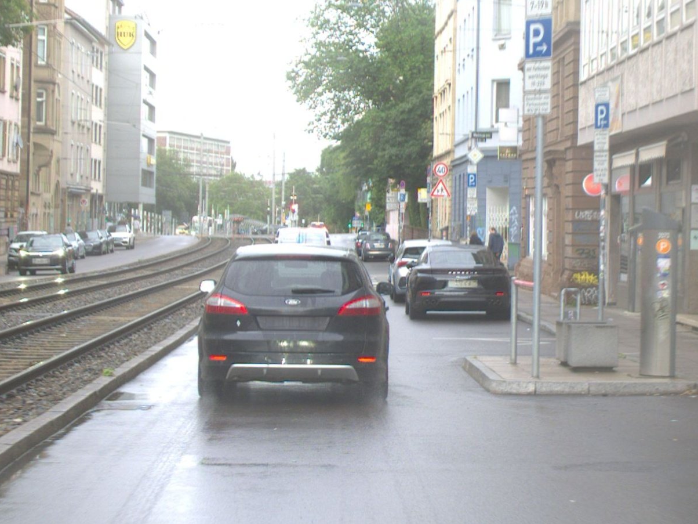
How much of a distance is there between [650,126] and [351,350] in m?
19.9

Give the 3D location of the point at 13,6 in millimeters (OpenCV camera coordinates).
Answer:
(-12315, -9303, 72889)

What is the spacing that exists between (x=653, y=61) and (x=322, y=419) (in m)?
20.5

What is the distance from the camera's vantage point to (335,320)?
57.7 ft

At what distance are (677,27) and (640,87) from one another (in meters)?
3.35

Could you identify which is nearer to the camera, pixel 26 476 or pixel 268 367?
pixel 26 476

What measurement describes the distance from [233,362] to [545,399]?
3705 mm

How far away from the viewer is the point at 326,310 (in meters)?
17.7

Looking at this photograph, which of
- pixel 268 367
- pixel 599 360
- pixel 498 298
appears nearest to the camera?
pixel 268 367

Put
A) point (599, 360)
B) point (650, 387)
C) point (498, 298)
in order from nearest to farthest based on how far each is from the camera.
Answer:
point (650, 387) → point (599, 360) → point (498, 298)

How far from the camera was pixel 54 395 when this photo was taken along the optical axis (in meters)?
19.3

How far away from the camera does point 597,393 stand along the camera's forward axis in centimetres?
1984

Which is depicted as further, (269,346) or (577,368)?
(577,368)

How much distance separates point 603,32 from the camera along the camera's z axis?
4376 cm

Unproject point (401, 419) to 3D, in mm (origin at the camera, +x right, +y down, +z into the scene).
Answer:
(465, 1388, 17590)

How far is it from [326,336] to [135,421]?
1.95 m

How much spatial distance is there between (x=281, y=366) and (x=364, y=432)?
1.47m

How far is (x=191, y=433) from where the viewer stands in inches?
617

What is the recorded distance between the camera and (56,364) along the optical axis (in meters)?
24.6

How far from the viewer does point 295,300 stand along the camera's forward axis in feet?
57.6

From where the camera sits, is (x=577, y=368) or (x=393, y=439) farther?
(x=577, y=368)

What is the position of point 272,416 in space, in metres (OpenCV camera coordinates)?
(-0.68, 1.36, 17.63)

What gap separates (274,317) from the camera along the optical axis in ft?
57.9
